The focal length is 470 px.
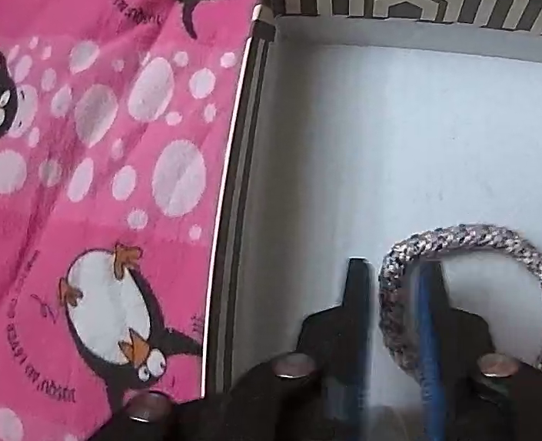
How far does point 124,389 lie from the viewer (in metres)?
0.144

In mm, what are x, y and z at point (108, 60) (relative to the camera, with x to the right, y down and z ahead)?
(-65, -57, 167)

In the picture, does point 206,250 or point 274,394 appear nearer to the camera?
point 274,394

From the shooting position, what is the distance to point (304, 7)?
0.140 metres

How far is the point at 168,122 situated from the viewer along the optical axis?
16.0 cm

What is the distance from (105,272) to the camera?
5.97 inches

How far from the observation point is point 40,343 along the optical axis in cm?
14.9

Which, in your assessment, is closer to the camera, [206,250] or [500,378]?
[500,378]

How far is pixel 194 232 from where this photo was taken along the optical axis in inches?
5.97

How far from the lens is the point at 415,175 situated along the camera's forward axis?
5.68 inches

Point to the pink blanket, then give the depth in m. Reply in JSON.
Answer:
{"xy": [88, 122], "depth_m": 0.163}

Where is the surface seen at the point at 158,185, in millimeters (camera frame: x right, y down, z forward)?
(-38, -11, 156)

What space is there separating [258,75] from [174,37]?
5.6 centimetres

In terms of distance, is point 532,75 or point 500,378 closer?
point 500,378

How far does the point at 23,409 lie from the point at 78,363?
3.3 centimetres

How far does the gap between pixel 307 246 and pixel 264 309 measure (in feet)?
0.076

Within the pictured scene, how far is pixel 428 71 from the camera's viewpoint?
0.491 feet
